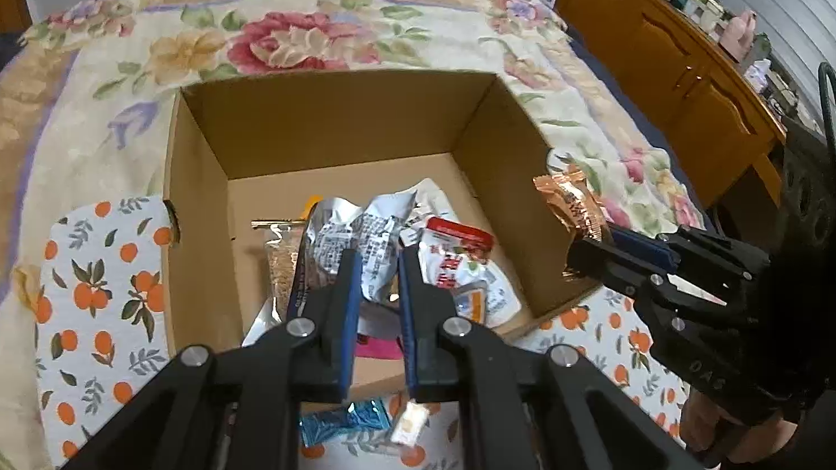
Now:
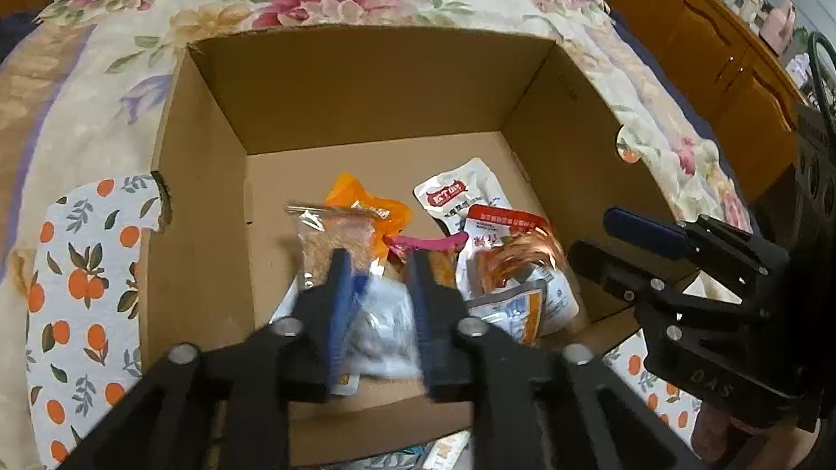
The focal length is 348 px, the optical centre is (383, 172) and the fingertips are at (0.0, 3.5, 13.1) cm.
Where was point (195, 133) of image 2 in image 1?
[190, 165]
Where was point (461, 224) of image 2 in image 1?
[418, 235]
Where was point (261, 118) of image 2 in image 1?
[242, 149]
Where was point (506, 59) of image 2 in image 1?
[454, 92]
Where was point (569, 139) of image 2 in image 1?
[507, 160]
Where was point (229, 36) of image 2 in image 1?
[217, 81]
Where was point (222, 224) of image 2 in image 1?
[213, 241]
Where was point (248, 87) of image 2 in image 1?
[232, 124]
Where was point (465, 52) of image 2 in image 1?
[418, 88]
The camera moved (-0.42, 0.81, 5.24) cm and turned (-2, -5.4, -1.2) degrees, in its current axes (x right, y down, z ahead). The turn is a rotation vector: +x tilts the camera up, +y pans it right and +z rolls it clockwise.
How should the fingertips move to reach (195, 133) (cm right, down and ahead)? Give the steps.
Same point in image 1: (190, 165)
Lens distortion: too large to triangulate
Depth ≈ 19.3 cm
Right of the camera ≈ -11.7 cm
Down from the camera ≈ -2.4 cm
Offset = (right, down, depth) - fingertips = (-11.7, -2.4, 19.3) - (0.0, 3.5, 13.1) = (-11.7, -5.9, 6.2) cm
Would closing now pinch that exact spot? no
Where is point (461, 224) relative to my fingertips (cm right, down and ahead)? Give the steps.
Same point in image 1: (418, 235)
Lens distortion: too large to triangulate
Depth ≈ 28.5 cm
Right of the camera ≈ 6.6 cm
Down from the camera ≈ 4.4 cm
Offset = (right, down, depth) - fingertips = (6.6, 4.4, 28.5) - (0.0, 3.5, 13.1) = (6.6, 0.9, 15.4) cm
Would closing now pinch that exact spot? no
